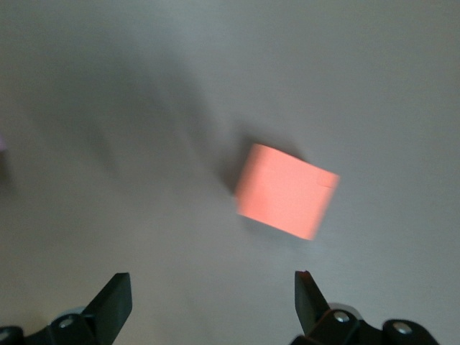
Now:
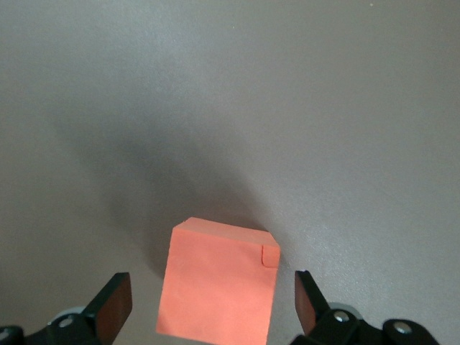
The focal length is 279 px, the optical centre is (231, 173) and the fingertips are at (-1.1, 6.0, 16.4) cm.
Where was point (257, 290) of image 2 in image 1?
[312, 198]
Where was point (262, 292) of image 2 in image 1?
[316, 200]
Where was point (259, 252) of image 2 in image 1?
[316, 176]
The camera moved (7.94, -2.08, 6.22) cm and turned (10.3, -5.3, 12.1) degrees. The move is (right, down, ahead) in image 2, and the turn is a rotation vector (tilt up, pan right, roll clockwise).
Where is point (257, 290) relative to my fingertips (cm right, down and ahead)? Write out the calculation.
Same point in image 1: (312, 198)
Lens distortion: small
Corrected for the turn = (312, 198) rotated by (-10.3, 5.3, -12.1) degrees = (353, 230)
Parallax in x = 353 − 257 = 96 px
Pixels from centre = 353 − 231 = 122 px
Depth = (focal length × move right − pixels from centre × move ahead) / parallax = (279 × 7.94 − 122 × 6.22) / 96 = (2215.26 − 758.84) / 96 = 1456.42 / 96 = 15.2 cm
Right of the camera = (x − centre x) × depth / focal length = (257 − 231) × 15.2 / 279 = 1.4 cm
Down from the camera = (y − centre y) × depth / focal length = (290 − 173) × 15.2 / 279 = 6.4 cm
From the fingertips = (right, down, depth) − fingertips = (1.4, 6.4, 15.2) − (-1.1, 6.0, 16.4) = (2.5, 0.4, -1.2) cm
Is that point where the fingertips would close? maybe
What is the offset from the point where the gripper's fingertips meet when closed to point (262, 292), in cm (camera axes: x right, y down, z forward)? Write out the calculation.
Same point in image 1: (316, 200)
Lens distortion: small
Corrected for the turn = (316, 200) rotated by (-10.3, 5.3, -12.1) degrees = (357, 231)
Parallax in x = 357 − 262 = 95 px
Pixels from centre = 357 − 231 = 126 px
Depth = (focal length × move right − pixels from centre × move ahead) / parallax = (279 × 7.94 − 126 × 6.22) / 95 = (2215.26 − 783.72) / 95 = 1431.54 / 95 = 15.1 cm
Right of the camera = (x − centre x) × depth / focal length = (262 − 231) × 15.1 / 279 = 1.7 cm
Down from the camera = (y − centre y) × depth / focal length = (292 − 173) × 15.1 / 279 = 6.4 cm
From the fingertips = (right, down, depth) − fingertips = (1.7, 6.4, 15.1) − (-1.1, 6.0, 16.4) = (2.8, 0.4, -1.3) cm
Is that point where the fingertips would close? maybe
